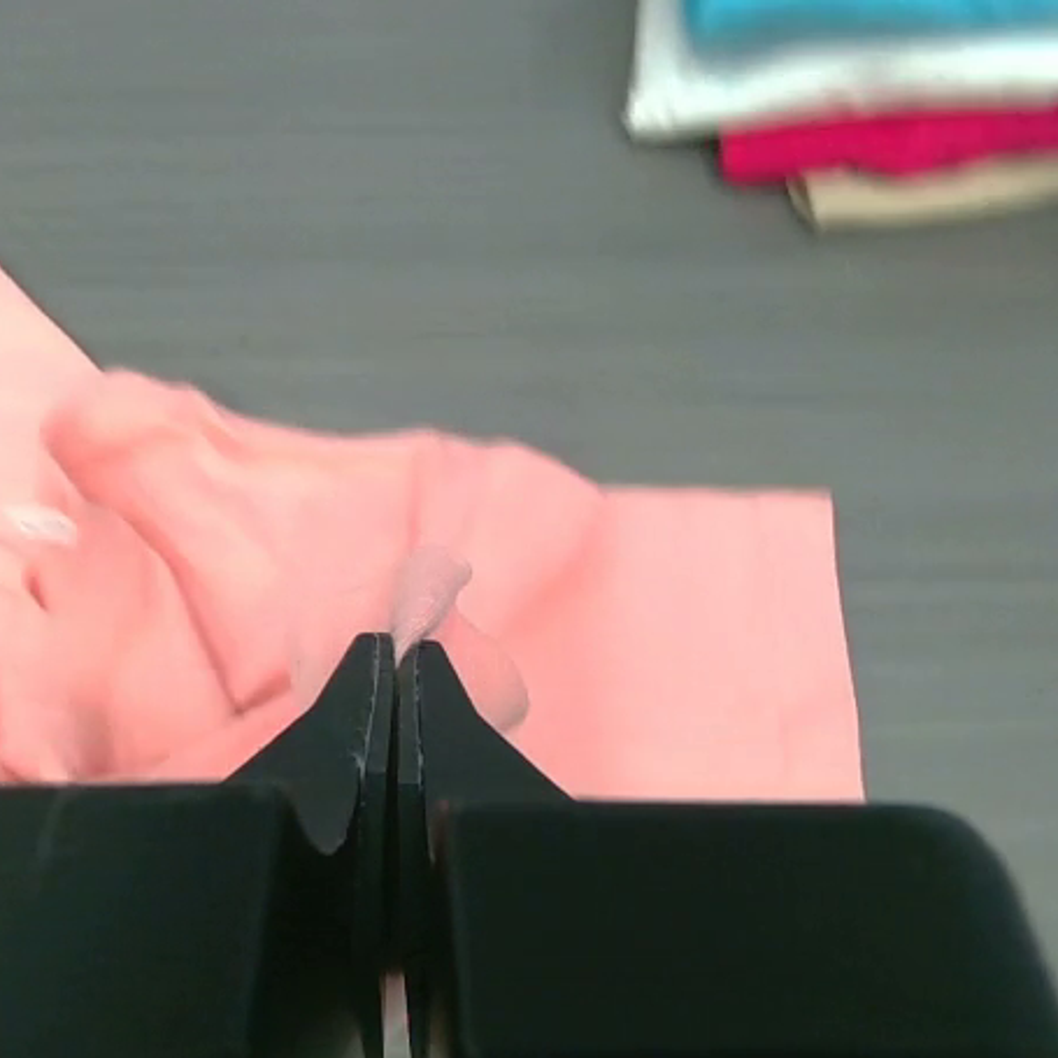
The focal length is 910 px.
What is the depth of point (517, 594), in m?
0.318
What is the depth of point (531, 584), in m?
0.321
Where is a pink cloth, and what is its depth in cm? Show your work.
Pixel: (935, 138)
Endpoints: (935, 109), (940, 165)
Span in the image = sqrt((940 - 935)^2 + (165 - 109)^2) = 56 px
True span ≈ 2.1 cm
Distance from the camera = focal length * true span / span in the image = 910 * 2.1 / 56 = 34.1 cm
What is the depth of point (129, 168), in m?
0.397
